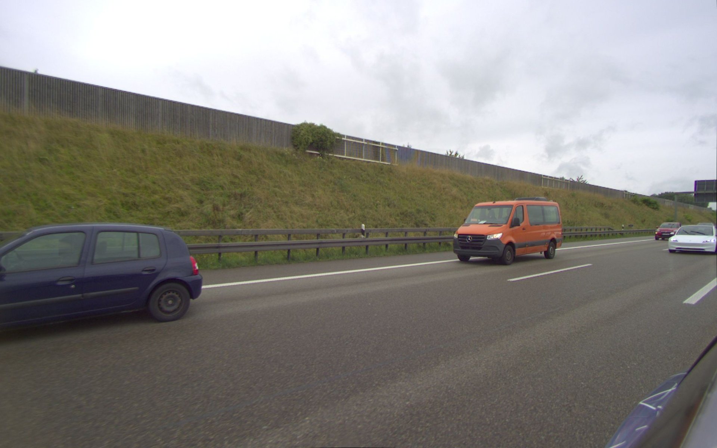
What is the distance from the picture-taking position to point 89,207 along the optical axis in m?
14.7

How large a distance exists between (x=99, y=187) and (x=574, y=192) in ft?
202

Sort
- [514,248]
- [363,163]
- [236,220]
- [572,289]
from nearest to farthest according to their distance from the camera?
[572,289]
[514,248]
[236,220]
[363,163]

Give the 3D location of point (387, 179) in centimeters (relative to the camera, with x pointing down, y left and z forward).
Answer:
(-308, -272, 2959)

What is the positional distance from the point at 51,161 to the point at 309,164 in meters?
14.6

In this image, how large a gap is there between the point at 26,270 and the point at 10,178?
13719 mm

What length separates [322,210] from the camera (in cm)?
2201

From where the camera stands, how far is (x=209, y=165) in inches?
825

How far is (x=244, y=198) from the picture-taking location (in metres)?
19.8

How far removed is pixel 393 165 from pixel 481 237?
66.3ft

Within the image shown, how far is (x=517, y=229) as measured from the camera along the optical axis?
1333 cm

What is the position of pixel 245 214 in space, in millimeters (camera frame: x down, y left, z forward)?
(-237, 5377, 18427)

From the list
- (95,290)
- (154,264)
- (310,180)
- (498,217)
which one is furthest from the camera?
(310,180)

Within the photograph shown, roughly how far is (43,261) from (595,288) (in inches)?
396

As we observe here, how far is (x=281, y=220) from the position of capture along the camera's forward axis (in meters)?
19.4

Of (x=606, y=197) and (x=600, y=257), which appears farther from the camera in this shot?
(x=606, y=197)

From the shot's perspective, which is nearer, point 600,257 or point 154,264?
point 154,264

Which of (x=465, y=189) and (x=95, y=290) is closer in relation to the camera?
(x=95, y=290)

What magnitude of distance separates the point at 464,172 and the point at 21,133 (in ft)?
123

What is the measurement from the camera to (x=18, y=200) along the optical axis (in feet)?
44.4

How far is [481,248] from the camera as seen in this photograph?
43.3 feet

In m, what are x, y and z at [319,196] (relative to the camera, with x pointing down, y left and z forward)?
(-1.41, 2.14, 22.88)

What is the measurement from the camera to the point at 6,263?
4.68 metres
